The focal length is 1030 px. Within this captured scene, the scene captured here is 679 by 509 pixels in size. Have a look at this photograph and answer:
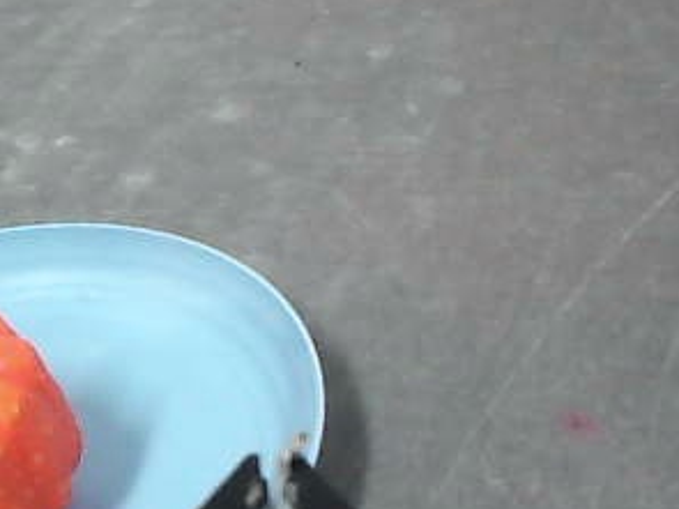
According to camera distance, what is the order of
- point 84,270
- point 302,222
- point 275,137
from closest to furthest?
point 84,270 → point 302,222 → point 275,137

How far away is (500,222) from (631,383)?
93 mm

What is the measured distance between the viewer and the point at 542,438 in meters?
0.293

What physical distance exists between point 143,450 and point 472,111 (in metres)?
0.227

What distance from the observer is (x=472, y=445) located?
0.963 feet

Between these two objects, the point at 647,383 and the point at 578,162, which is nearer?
the point at 647,383

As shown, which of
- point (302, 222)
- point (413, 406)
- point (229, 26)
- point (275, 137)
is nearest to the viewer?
point (413, 406)

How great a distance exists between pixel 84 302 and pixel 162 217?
0.219ft

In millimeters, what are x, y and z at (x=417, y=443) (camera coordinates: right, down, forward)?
(22, 54, 296)

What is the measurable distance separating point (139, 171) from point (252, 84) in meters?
0.088

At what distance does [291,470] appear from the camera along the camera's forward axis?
121mm

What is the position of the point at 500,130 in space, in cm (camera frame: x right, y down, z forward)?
(6.7, -5.2, 43.7)

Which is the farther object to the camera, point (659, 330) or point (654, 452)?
point (659, 330)

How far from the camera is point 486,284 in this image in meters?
0.353

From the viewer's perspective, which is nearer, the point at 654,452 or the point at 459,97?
the point at 654,452

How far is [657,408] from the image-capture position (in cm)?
30.0

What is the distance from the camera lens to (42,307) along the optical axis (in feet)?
1.150

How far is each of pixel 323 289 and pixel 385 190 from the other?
0.215 feet

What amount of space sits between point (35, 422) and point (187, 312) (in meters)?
0.094

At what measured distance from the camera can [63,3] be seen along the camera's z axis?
610 mm

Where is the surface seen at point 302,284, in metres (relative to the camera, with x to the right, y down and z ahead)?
(-0.013, 0.011, 0.362)

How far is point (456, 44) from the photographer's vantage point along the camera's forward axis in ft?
1.678

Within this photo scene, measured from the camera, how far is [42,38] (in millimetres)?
569
